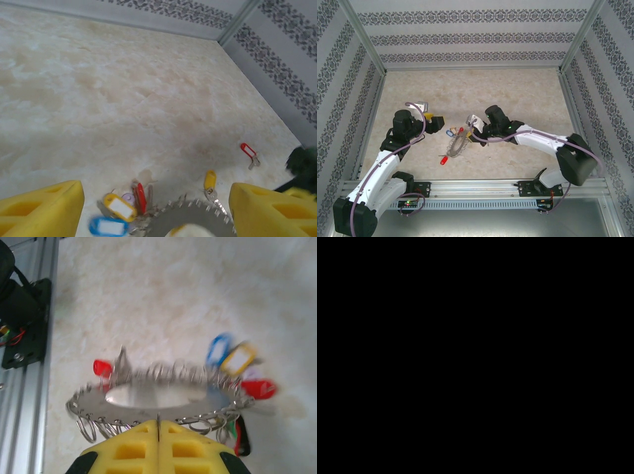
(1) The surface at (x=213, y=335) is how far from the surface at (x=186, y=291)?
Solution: Approx. 3.7 in.
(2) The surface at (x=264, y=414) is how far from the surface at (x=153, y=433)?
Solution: Approx. 6.6 in.
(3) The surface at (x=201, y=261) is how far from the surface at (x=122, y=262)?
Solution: Approx. 6.1 in.
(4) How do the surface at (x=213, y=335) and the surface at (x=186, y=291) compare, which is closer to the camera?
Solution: The surface at (x=213, y=335).
